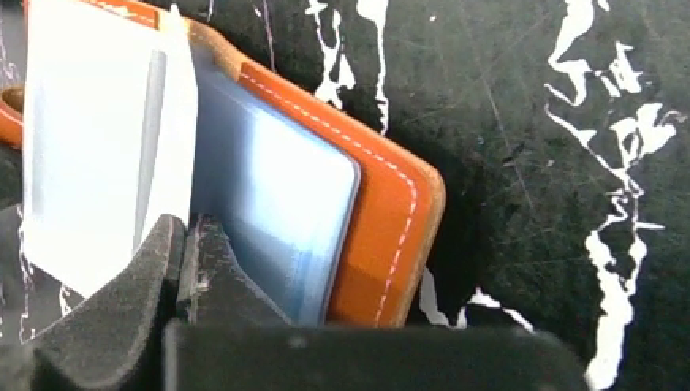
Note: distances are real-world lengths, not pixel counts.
(1) Next, the distance between the spot at 179,94 and the spot at 249,216.
Solution: 0.033 meters
(2) What's the depth of the spot at 249,216 in this frame?
Solution: 0.140 meters
(3) Need depth of the spot at 491,203 from the camera.
Solution: 0.126 meters
(4) Is the spot at 507,228 further away from the camera than the spot at 179,94? Write 1 for yes and 0 for no.
Solution: 0
(5) what is distance of the spot at 190,201 to the camera
Solution: 0.151 meters
